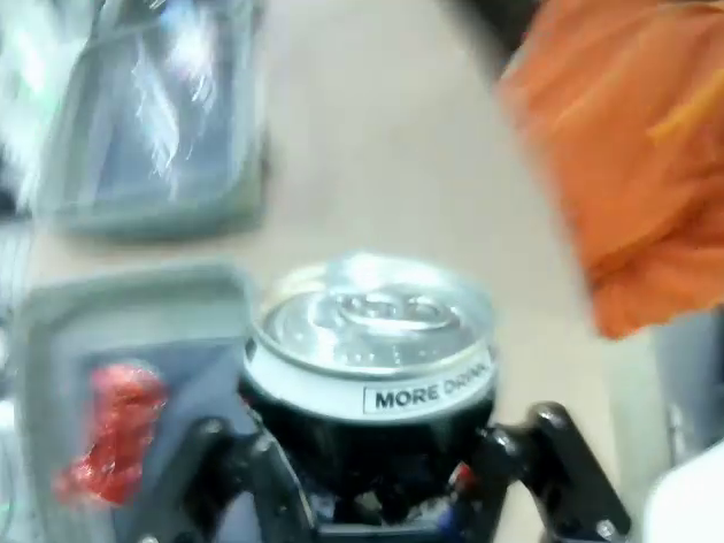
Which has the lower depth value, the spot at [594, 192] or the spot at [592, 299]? the spot at [594, 192]
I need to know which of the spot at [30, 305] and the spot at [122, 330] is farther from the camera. the spot at [122, 330]
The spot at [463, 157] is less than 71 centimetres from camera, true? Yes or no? yes
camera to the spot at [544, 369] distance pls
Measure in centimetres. about 38.4 centimetres
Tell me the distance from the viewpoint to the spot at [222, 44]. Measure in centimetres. about 39.1 centimetres
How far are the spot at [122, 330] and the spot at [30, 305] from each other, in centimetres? about 9.3 centimetres
